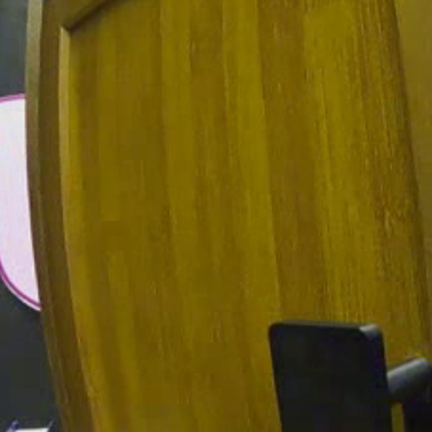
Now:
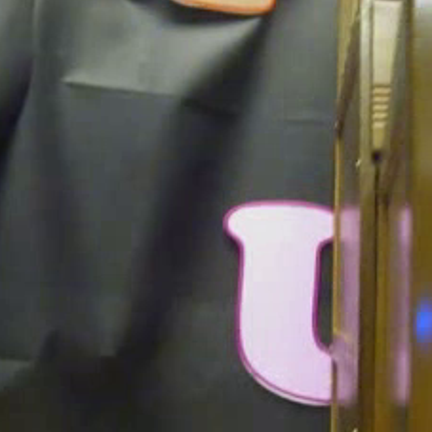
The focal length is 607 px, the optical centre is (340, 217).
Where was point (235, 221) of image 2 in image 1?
out of view
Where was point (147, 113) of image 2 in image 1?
out of view
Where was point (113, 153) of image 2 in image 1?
out of view
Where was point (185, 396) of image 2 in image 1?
out of view
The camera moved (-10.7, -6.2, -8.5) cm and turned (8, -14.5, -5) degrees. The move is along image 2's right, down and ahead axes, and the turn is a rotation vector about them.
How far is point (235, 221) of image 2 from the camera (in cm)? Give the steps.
Match in image 1: out of view, so can't triangulate
Depth by eye ≈ 75.5 cm
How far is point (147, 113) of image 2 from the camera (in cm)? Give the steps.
Match in image 1: out of view, so can't triangulate
Depth by eye ≈ 70.8 cm
